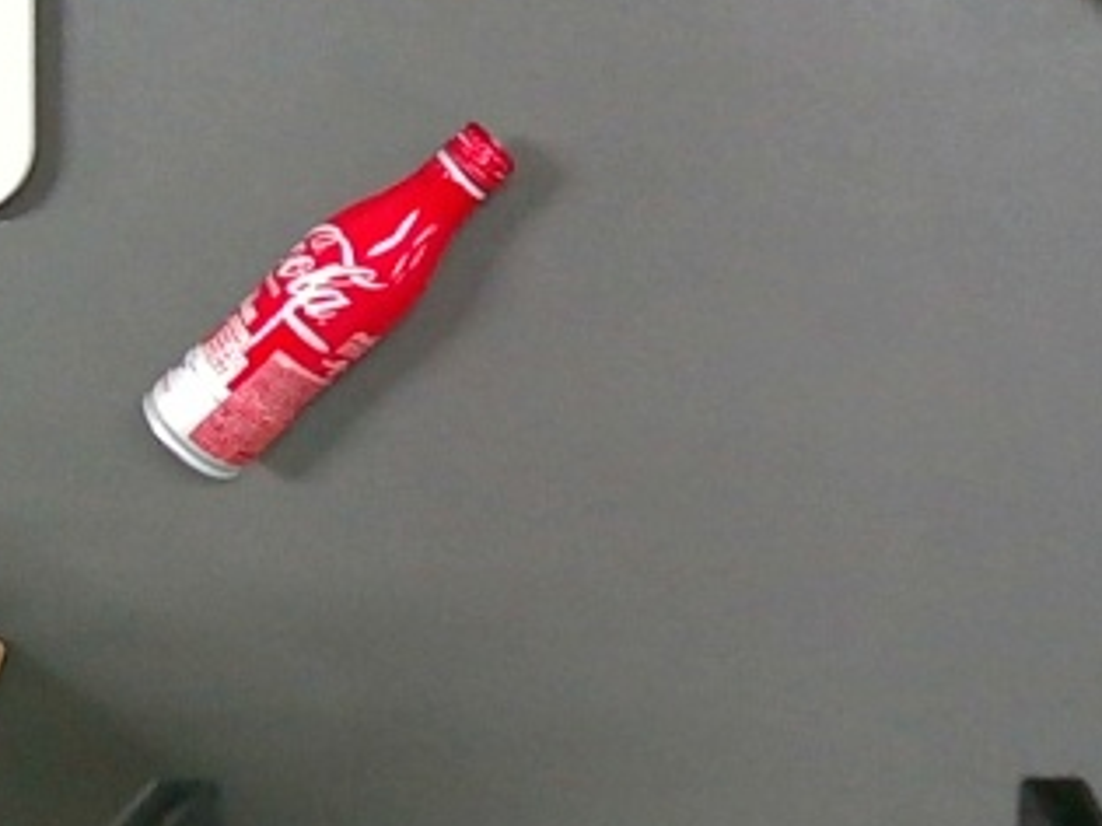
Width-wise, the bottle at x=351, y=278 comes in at 50 millimeters.
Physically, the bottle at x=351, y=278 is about 188 millimeters in length.
